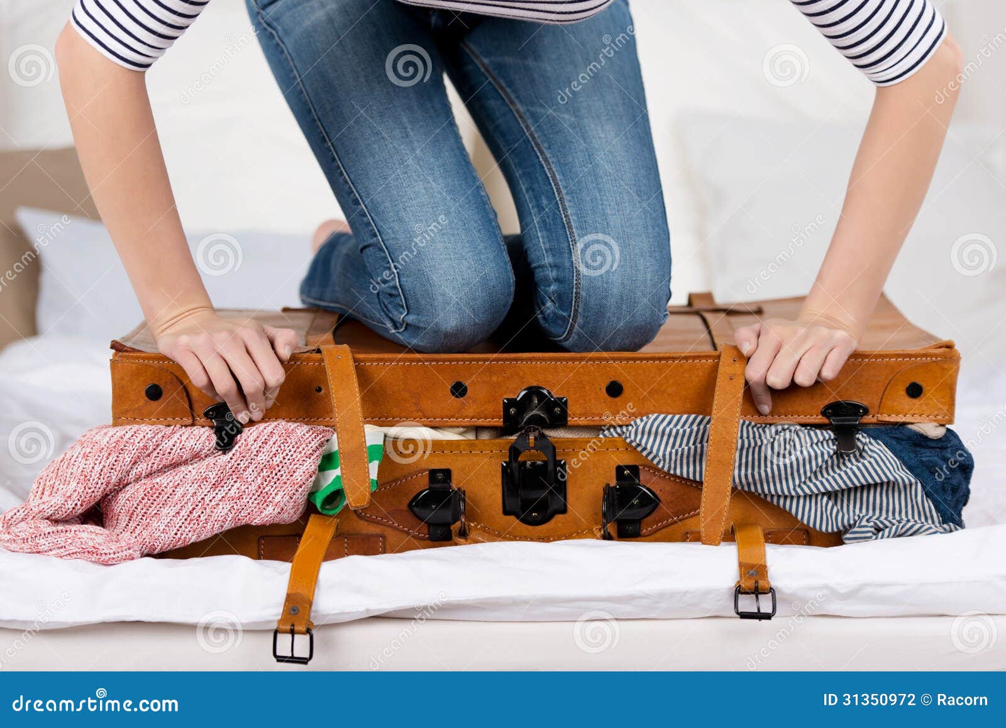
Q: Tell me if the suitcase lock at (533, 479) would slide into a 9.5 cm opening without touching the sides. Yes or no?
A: Yes.
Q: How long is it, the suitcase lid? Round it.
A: Measured end to end, the suitcase lid is approximately 75 cm.
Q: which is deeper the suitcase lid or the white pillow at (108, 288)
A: Ranking the suitcase lid and the white pillow at (108, 288) by depth, the farther comes out as the white pillow.
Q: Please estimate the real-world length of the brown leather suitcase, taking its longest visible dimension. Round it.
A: Measured end to end, the brown leather suitcase is approximately 65 cm.
